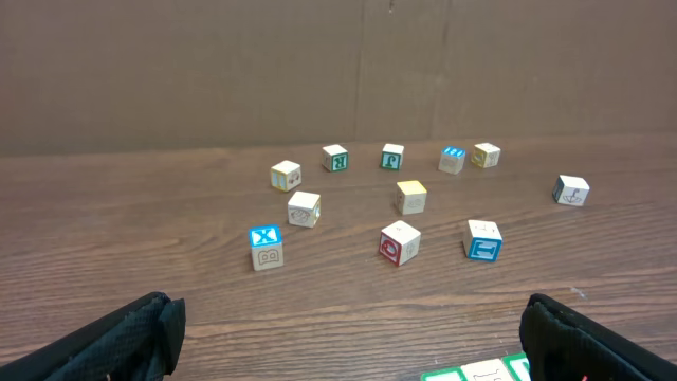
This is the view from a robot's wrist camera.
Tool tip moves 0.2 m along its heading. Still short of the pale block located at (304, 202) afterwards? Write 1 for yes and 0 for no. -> 1
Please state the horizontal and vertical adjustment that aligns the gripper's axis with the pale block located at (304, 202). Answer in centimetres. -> 4.1 left and 11.3 down
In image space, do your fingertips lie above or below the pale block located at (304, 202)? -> below
